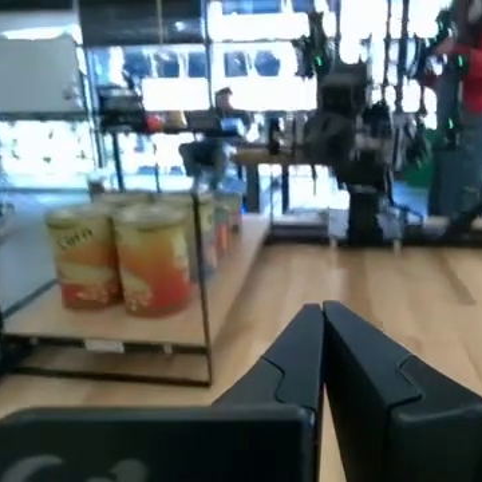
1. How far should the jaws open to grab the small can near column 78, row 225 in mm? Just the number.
58
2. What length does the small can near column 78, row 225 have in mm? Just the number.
102
